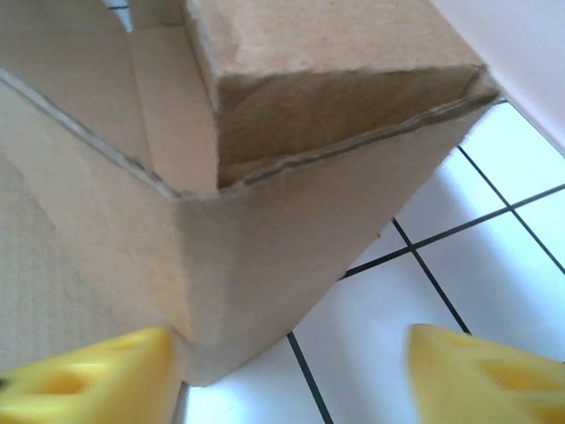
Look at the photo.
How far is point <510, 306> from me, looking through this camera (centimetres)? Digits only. 22.0
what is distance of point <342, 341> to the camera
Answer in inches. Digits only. 7.5
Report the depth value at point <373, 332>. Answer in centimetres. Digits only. 19.6
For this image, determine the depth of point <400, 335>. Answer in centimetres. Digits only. 19.8
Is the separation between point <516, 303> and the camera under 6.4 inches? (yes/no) No.
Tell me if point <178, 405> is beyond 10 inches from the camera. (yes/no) No.
